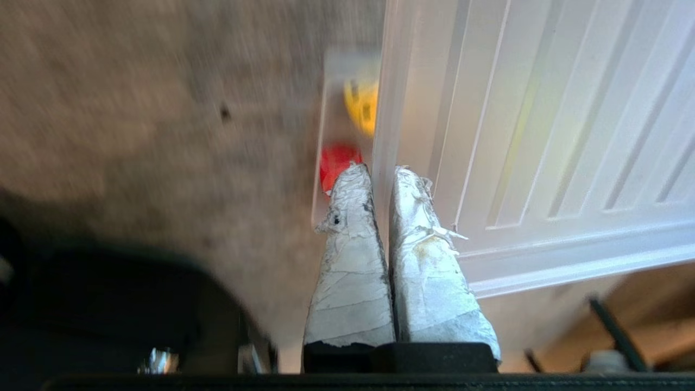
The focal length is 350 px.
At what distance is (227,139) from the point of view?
38.6 cm

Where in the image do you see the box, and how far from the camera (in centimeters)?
[331,71], 34.3 centimeters

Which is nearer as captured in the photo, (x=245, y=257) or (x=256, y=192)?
(x=256, y=192)

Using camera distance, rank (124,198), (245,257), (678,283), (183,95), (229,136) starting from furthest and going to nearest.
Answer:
(678,283)
(245,257)
(124,198)
(229,136)
(183,95)

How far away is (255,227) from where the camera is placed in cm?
49.6

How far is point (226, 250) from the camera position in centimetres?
52.3

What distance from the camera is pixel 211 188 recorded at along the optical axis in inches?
16.98

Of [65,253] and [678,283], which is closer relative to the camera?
[65,253]

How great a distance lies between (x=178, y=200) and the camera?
43.8 centimetres

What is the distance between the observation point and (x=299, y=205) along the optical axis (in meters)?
0.476

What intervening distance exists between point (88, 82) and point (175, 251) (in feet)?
0.867

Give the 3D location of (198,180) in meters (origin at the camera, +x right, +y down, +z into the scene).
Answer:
(-0.181, -0.022, 0.420)

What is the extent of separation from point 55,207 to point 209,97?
0.251m

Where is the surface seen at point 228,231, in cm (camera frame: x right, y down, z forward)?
(-17.0, 4.7, 49.4)

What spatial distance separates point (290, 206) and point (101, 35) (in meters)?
0.270

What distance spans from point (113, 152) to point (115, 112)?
2.12 inches

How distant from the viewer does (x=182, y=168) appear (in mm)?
404

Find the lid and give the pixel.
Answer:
(543, 136)

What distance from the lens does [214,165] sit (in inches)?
16.10
